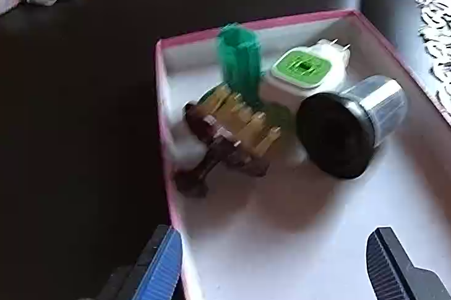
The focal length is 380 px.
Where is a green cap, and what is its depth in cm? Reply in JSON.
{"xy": [240, 62], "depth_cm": 26.5}
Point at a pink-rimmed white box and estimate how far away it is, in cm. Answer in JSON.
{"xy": [420, 169], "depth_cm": 25.4}
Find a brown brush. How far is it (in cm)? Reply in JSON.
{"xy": [236, 133], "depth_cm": 21.5}
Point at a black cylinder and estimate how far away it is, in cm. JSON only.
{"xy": [347, 127], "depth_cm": 22.9}
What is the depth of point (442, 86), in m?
0.321
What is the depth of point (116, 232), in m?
0.230
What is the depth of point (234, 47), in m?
0.259
